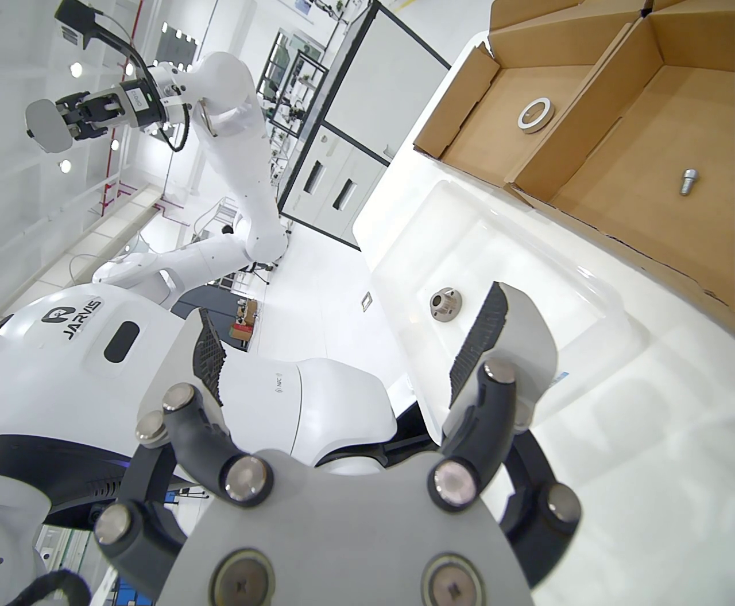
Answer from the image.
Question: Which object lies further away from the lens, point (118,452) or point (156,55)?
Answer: Point (156,55).

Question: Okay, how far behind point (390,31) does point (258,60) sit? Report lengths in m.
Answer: 4.25m.

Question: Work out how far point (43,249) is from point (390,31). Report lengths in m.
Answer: 6.30m.

